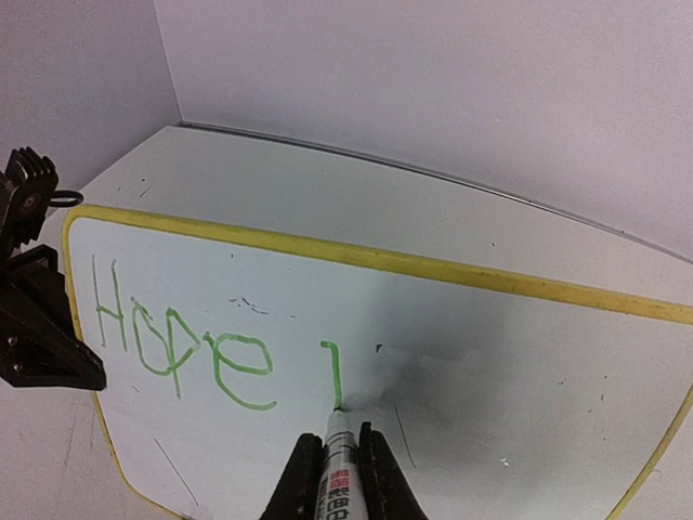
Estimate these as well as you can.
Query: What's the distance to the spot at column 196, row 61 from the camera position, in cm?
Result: 60 centimeters
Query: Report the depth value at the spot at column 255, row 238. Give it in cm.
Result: 13 centimeters
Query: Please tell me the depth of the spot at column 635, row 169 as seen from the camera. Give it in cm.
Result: 38 centimeters
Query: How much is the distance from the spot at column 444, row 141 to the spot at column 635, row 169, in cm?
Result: 28 centimeters
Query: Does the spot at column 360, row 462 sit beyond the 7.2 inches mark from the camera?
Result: no
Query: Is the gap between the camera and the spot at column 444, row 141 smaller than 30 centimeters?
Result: no
